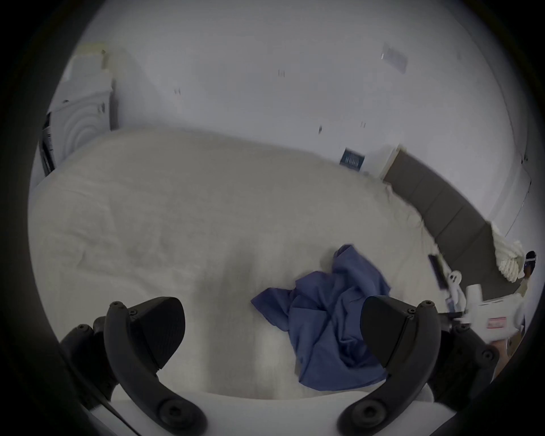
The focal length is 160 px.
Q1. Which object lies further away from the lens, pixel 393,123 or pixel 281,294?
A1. Pixel 393,123

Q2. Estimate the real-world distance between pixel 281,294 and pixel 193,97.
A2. Approximately 115.5 centimetres

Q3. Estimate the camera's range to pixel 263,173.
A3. Approximately 55.0 centimetres

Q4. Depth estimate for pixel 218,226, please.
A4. Approximately 31.9 centimetres

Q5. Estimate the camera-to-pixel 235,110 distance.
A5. Approximately 83.2 centimetres

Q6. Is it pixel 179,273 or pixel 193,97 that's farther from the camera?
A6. Pixel 193,97

